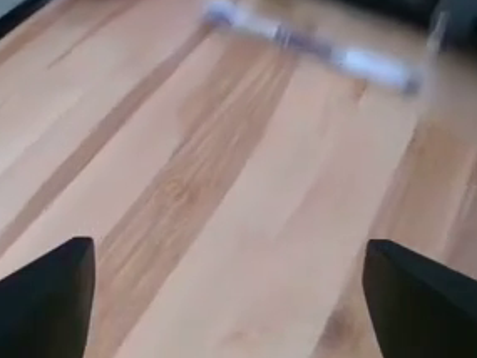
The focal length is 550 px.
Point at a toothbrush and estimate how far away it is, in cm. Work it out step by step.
Position in the image: (370, 66)
Opposite edges: (206, 9), (420, 83)
Apparent span = sqrt((420 - 206)**2 + (83 - 9)**2) = 226 px
Actual span ~ 18.5 cm
Distance = focal length * actual span / apparent span = 550 * 18.5 / 226 = 45.0 cm
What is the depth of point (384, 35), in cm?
45.5
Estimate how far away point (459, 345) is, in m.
0.075
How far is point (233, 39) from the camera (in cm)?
44.9
